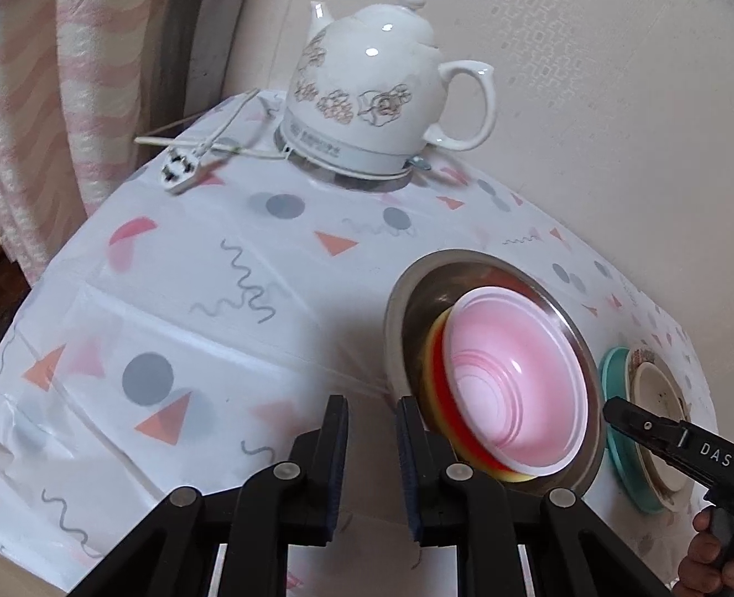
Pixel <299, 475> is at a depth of 73 mm.
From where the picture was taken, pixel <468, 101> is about 376 mm away.
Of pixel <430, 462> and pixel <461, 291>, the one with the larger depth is pixel <461, 291>.
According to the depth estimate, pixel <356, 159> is 289 mm from the camera.
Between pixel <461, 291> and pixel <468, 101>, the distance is 306 mm.
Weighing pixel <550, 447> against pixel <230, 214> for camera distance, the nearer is pixel <550, 447>.
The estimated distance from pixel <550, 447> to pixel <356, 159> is 274 mm.
